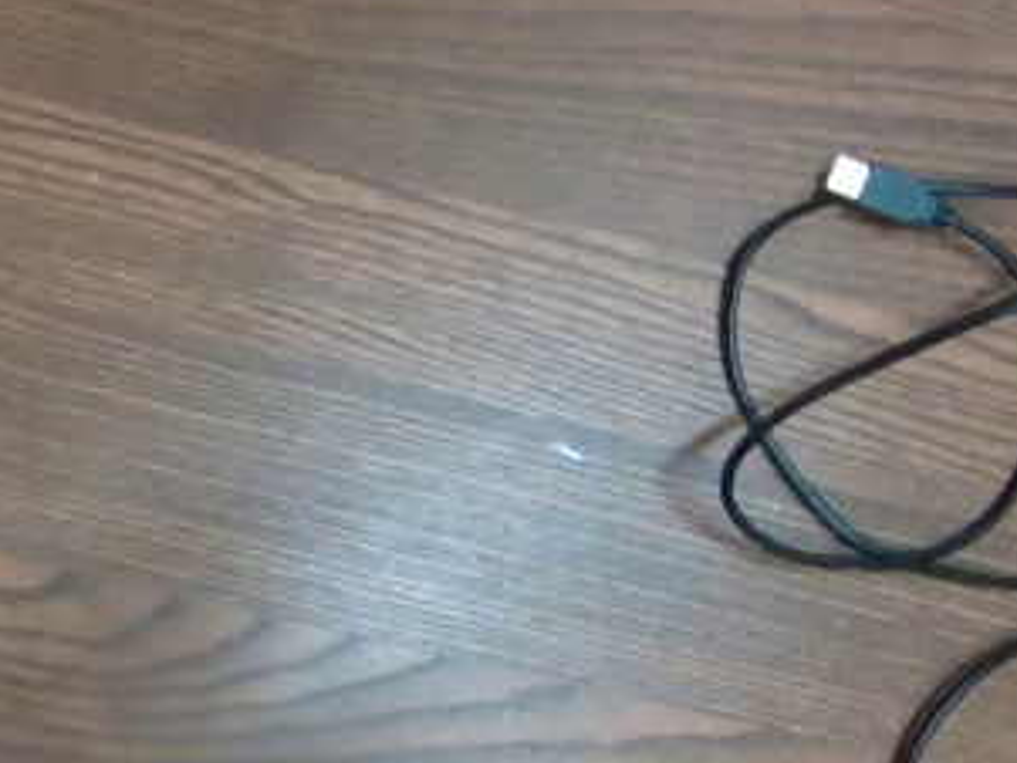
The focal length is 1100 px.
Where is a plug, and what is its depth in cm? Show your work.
Pixel: (876, 187)
Endpoints: (828, 172), (940, 209)
Span in pixels = √((940 - 828)² + (209 - 172)²) = 118 px
Actual span ≈ 4.3 cm
Distance = focal length · actual span / span in pixels = 1100 · 4.3 / 118 = 40.1 cm
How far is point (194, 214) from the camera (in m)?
0.392
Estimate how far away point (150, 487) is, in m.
0.381
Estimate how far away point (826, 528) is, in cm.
40.1
